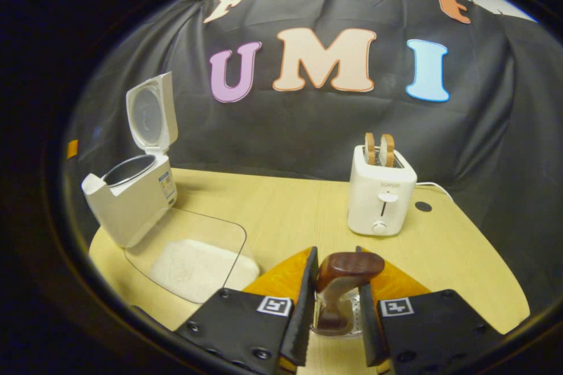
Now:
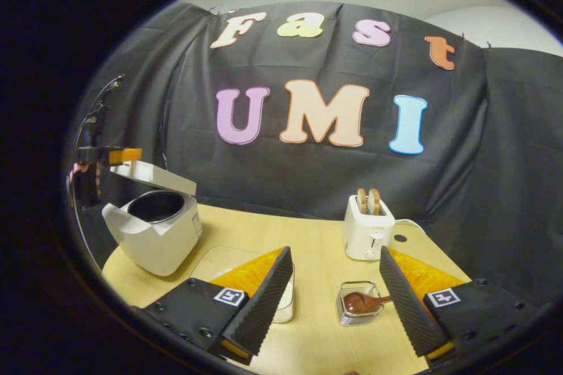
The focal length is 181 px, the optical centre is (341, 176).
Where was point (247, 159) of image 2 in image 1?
[242, 117]
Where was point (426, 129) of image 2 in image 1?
[449, 76]
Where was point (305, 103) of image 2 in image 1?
[300, 49]
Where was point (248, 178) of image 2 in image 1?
[243, 138]
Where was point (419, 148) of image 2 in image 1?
[444, 95]
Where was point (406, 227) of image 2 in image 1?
[431, 193]
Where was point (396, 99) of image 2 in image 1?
[410, 42]
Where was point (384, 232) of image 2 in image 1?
[400, 193]
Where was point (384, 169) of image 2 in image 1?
[402, 119]
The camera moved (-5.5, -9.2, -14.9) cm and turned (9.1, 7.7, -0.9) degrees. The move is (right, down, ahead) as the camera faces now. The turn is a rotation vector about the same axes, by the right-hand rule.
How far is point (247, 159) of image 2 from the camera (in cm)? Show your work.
In image 1: (242, 117)
Lens distortion: too large to triangulate
Depth by eye ≈ 74.1 cm
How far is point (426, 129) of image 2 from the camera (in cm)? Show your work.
In image 1: (449, 76)
Lens distortion: too large to triangulate
Depth by eye ≈ 76.8 cm
